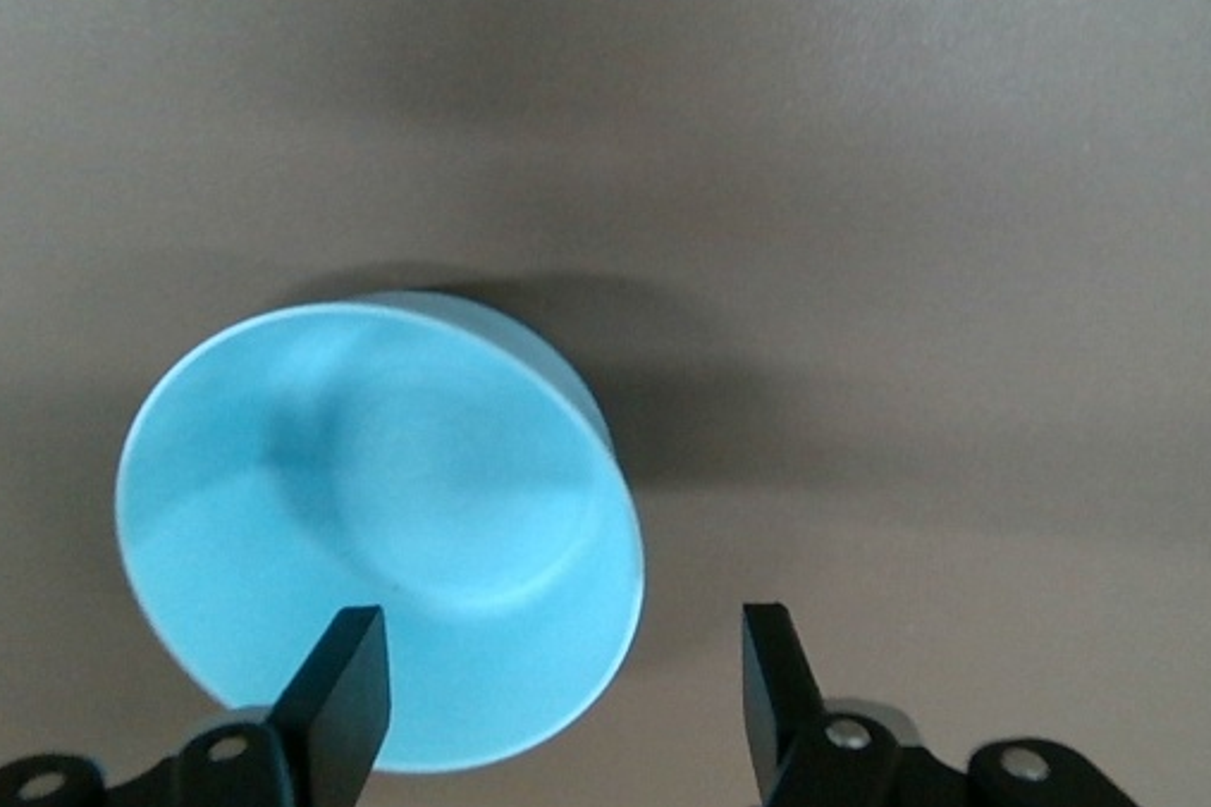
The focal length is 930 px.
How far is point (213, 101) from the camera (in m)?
0.225
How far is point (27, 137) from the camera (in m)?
0.232
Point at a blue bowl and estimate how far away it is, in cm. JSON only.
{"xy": [397, 452], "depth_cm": 25.1}
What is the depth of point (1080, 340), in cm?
22.5
